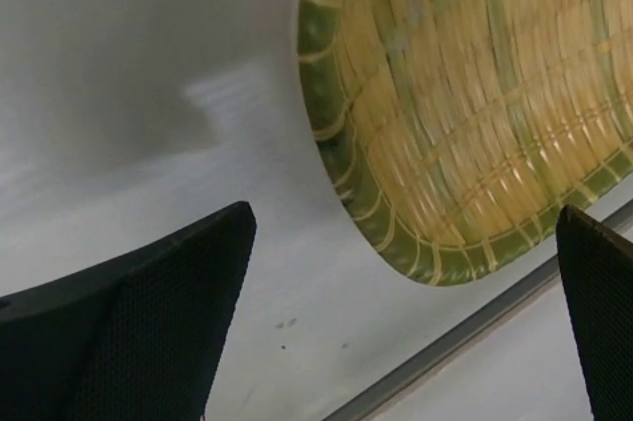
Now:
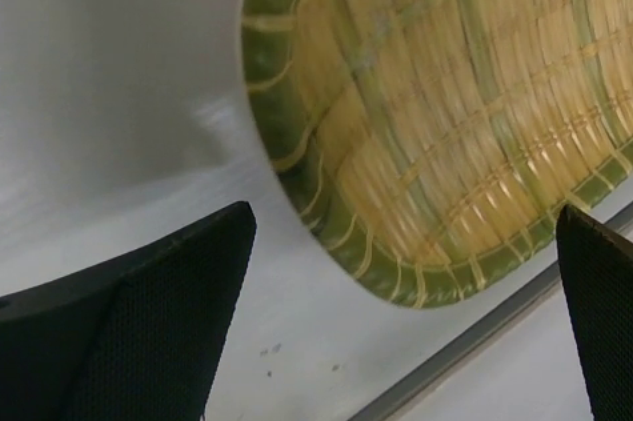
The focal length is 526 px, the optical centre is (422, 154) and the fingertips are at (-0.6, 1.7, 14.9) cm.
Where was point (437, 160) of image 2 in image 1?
[456, 144]
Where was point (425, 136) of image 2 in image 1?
[447, 121]
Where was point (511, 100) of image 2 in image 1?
[527, 90]
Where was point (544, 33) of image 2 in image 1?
[562, 28]
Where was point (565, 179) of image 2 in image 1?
[575, 169]
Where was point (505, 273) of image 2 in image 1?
[515, 257]
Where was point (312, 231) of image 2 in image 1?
[343, 201]
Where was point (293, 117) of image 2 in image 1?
[334, 91]
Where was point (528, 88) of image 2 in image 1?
[544, 80]
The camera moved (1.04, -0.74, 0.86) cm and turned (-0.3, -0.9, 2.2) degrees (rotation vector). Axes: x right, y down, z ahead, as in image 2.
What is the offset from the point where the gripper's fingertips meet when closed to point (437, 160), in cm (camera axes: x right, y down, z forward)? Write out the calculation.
Same point in image 1: (456, 144)
Lens distortion: small
Corrected for the turn = (456, 144) rotated by (0.3, 0.9, -2.2) degrees = (464, 140)
Disparity in x = 464 − 437 = 27 px
Pixels from centre = 464 − 422 = 42 px
Depth = (focal length × move right − pixels from centre × move ahead) / disparity = (526 × 1.04 − 42 × 0.86) / 27 = (547.04 − 36.12) / 27 = 510.92 / 27 = 18.9 cm
Right of the camera = (x − centre x) × depth / focal length = (437 − 422) × 18.9 / 526 = 0.5 cm
Down from the camera = (y − centre y) × depth / focal length = (160 − 154) × 18.9 / 526 = 0.2 cm
Offset = (right, down, depth) − fingertips = (0.5, 0.2, 18.9) − (-0.6, 1.7, 14.9) = (1.1, -1.5, 4.0) cm
Between the fingers? no
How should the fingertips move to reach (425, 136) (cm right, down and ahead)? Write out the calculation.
Same point in image 1: (447, 121)
Lens distortion: small
Corrected for the turn = (447, 121) rotated by (0.3, 0.9, -2.2) degrees = (454, 117)
Disparity in x = 454 − 425 = 29 px
Pixels from centre = 454 − 422 = 32 px
Depth = (focal length × move right − pixels from centre × move ahead) / disparity = (526 × 1.04 − 32 × 0.86) / 29 = (547.04 − 27.52) / 29 = 519.52 / 29 = 17.9 cm
Right of the camera = (x − centre x) × depth / focal length = (425 − 422) × 17.9 / 526 = 0.1 cm
Down from the camera = (y − centre y) × depth / focal length = (136 − 154) × 17.9 / 526 = -0.6 cm
Offset = (right, down, depth) − fingertips = (0.1, -0.6, 17.9) − (-0.6, 1.7, 14.9) = (0.7, -2.3, 3.0) cm
Between the fingers? no
